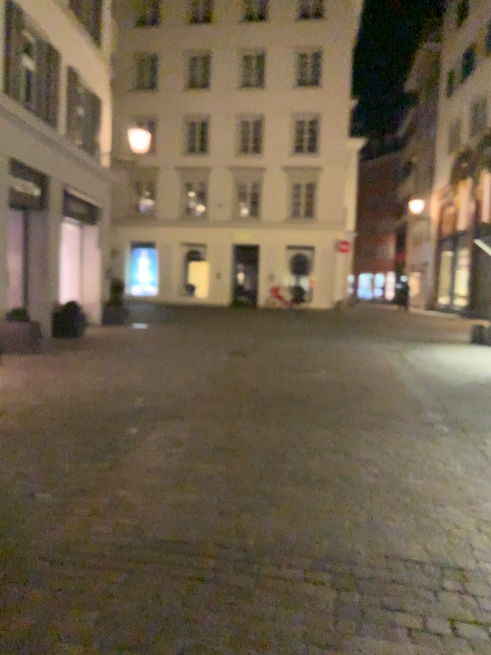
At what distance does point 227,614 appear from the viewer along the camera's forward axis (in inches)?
90.0

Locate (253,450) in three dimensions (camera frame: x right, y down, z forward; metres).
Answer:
(0.07, 1.03, 4.38)

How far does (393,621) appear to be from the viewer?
2305 millimetres

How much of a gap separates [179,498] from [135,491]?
31 cm

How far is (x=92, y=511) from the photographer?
3217 mm

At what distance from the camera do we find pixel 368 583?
2568 mm

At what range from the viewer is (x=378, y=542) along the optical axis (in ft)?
9.73

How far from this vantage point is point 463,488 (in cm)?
382

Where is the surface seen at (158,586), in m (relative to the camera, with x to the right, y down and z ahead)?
(-0.38, 1.18, 2.47)

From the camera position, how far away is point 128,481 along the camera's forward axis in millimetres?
3697

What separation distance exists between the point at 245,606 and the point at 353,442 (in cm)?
249

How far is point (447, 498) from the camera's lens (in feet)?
11.9

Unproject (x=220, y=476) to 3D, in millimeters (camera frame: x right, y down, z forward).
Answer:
(-170, 1075, 3824)

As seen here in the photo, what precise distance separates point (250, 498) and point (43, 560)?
127 cm

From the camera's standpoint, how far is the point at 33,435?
15.0ft
